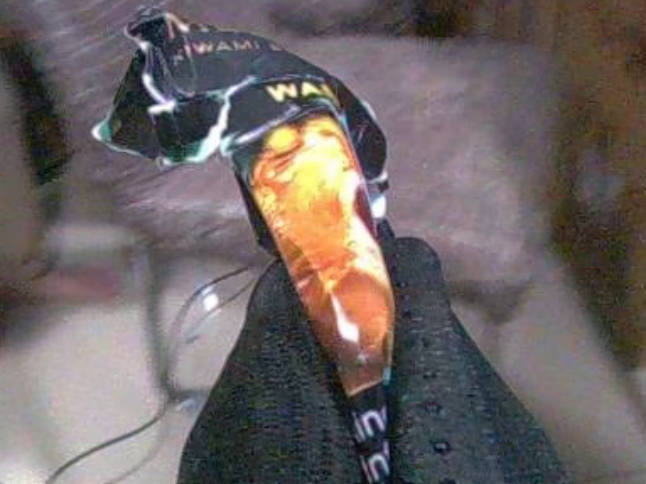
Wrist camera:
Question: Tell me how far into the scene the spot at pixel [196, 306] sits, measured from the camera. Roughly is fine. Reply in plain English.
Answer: The spot at pixel [196, 306] sits 1126 mm from the camera.

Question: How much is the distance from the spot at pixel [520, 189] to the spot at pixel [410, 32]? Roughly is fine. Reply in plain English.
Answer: Going straight from the spot at pixel [520, 189] to the spot at pixel [410, 32] covers 455 mm.

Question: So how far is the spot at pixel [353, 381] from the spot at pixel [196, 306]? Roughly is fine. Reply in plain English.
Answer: From the spot at pixel [353, 381] to the spot at pixel [196, 306] it is 1083 mm.

